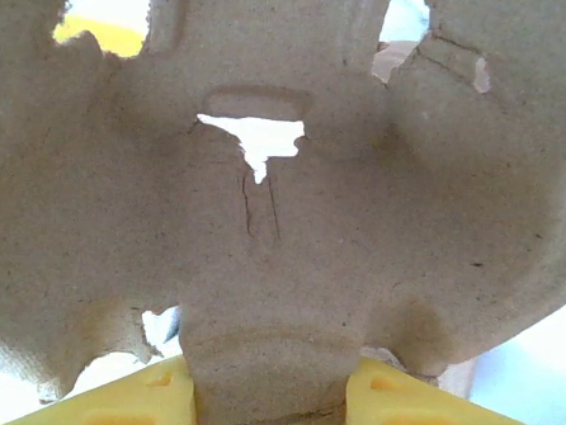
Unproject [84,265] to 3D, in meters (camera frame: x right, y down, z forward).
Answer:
(-0.031, 0.008, 0.078)

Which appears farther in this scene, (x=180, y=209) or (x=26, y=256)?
(x=180, y=209)

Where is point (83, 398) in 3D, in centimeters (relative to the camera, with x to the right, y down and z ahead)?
(-3.0, 2.8, 7.4)

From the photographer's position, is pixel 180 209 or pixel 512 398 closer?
pixel 180 209

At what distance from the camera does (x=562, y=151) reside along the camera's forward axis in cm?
6.9

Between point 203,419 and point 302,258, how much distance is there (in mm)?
31

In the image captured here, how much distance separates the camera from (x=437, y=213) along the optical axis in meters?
0.089

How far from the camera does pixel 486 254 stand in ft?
0.267

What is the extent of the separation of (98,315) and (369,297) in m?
0.044

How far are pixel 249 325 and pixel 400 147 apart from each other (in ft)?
0.145

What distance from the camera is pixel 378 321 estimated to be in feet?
0.287

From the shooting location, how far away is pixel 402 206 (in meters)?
0.093

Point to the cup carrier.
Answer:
(268, 136)

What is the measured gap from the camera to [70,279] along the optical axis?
76 mm

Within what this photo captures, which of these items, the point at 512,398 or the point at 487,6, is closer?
the point at 487,6

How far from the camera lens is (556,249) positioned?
0.074 meters

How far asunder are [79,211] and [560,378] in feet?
0.956

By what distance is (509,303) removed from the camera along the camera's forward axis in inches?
3.11
